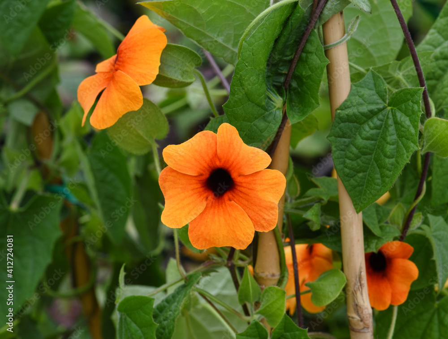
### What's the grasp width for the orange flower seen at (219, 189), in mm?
44

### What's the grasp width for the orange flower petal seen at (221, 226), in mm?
22

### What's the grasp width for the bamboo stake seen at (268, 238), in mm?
9

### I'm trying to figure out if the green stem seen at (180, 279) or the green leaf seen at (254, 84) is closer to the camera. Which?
green leaf

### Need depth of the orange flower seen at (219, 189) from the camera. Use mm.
212

